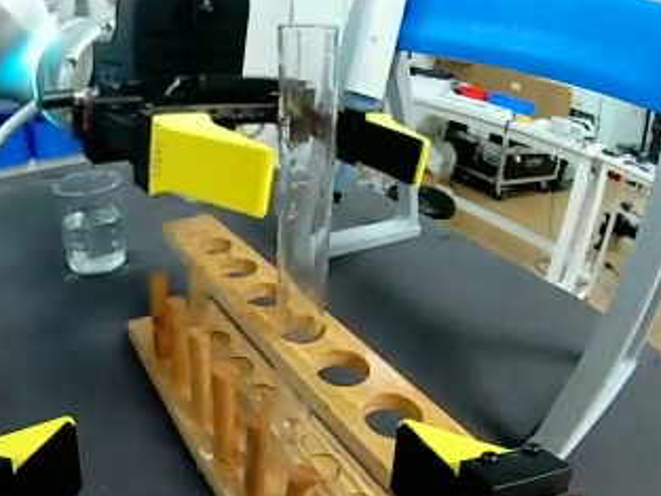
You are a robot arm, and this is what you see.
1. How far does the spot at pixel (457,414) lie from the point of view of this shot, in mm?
265 millimetres.
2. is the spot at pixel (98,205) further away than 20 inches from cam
No.
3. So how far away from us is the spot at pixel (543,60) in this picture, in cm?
23.5 centimetres.
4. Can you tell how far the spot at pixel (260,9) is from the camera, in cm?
227.4 centimetres.
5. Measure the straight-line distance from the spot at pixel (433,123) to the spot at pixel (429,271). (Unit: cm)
310.6 centimetres.
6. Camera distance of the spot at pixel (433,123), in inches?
129.7 inches.
